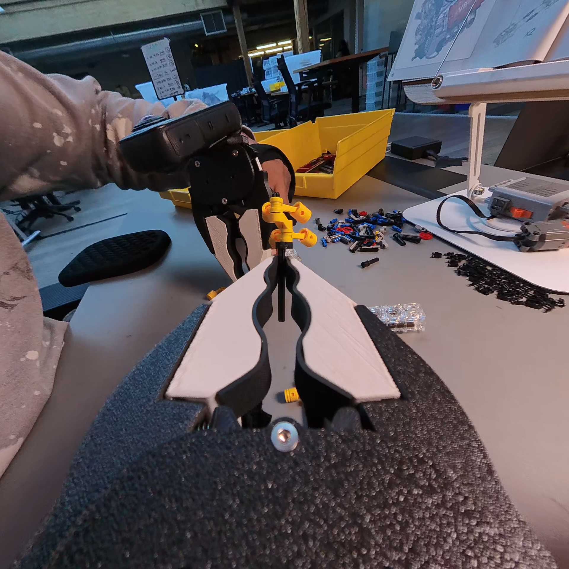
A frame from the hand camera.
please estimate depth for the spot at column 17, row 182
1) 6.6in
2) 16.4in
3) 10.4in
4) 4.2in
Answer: 3)
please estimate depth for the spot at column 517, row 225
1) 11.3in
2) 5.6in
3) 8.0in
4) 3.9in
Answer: 1)
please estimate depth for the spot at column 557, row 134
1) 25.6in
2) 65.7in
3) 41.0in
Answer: 2)
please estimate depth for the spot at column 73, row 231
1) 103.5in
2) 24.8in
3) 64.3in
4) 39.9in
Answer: 1)
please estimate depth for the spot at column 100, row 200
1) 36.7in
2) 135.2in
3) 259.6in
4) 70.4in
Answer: 2)
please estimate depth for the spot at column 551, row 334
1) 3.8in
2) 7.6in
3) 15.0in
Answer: 2)
